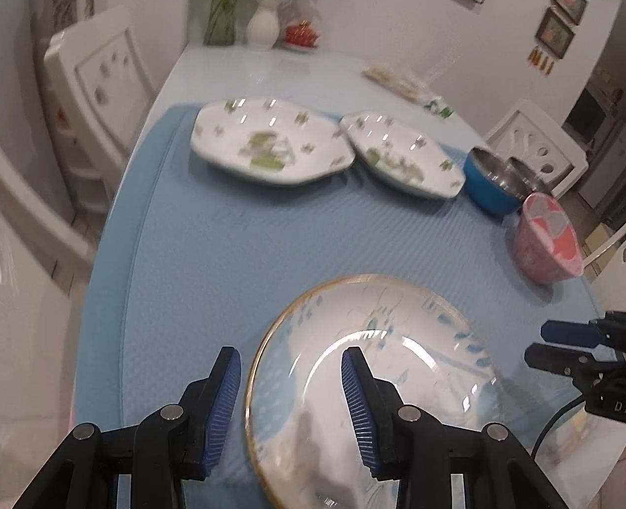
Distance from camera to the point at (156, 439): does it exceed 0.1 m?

no

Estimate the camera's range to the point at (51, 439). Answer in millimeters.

Roughly 157 mm.

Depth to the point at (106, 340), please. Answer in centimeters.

About 17.4 cm from the camera.

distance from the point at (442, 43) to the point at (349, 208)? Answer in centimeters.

Looks like 102.3 cm.

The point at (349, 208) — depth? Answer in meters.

The point at (349, 208) sits about 0.327 m away.

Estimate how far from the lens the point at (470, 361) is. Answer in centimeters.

About 22.2 cm.

